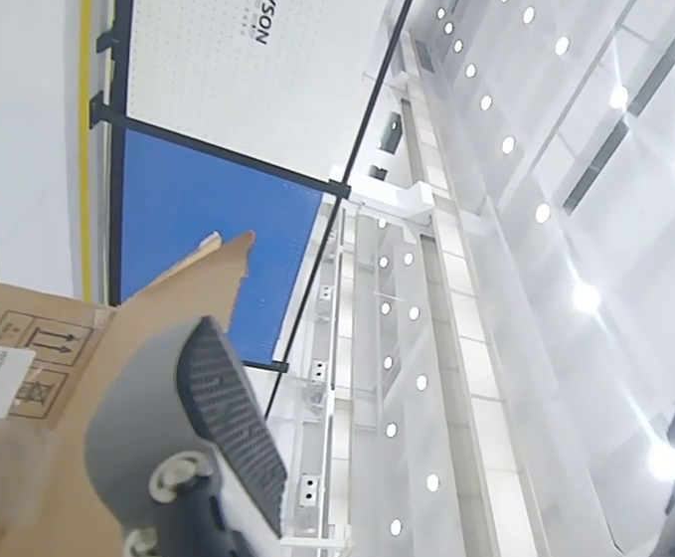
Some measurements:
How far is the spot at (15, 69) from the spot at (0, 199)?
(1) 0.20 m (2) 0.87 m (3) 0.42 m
3
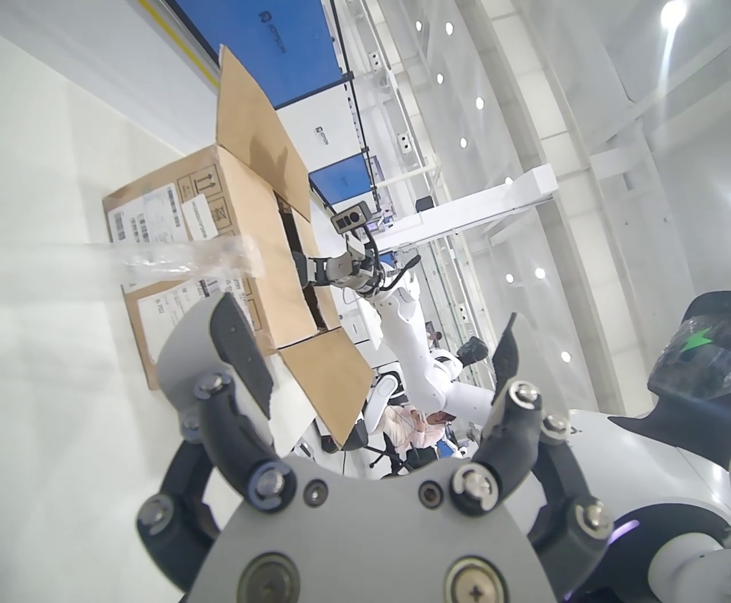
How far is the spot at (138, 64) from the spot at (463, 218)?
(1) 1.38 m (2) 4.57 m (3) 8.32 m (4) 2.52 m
2
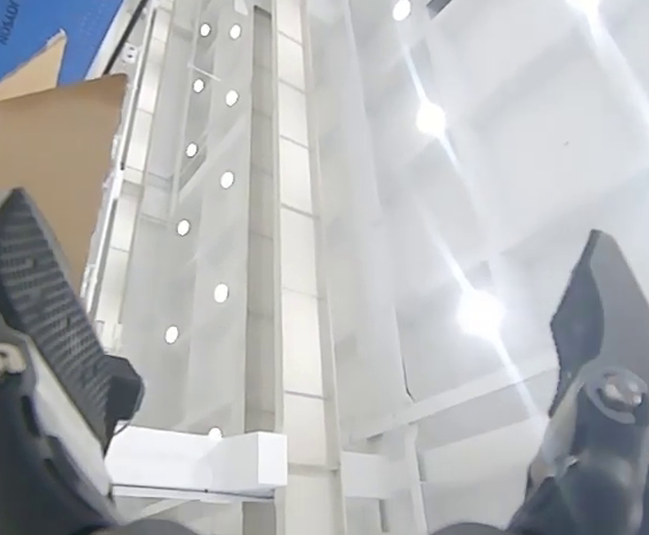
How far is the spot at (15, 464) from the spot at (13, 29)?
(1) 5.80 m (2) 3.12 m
2
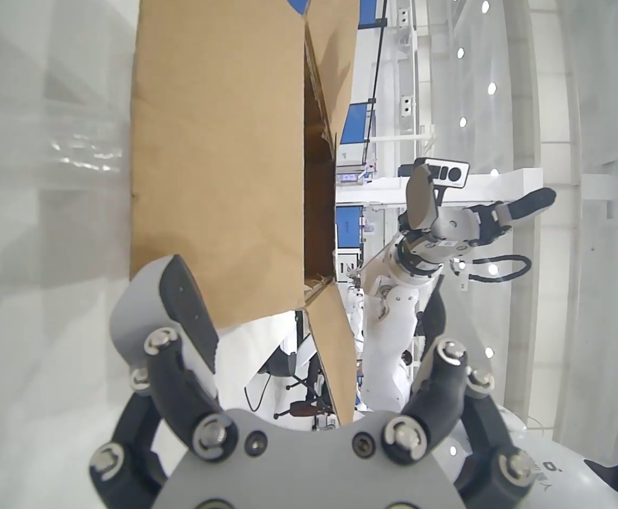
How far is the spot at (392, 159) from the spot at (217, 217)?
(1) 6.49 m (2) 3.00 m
1
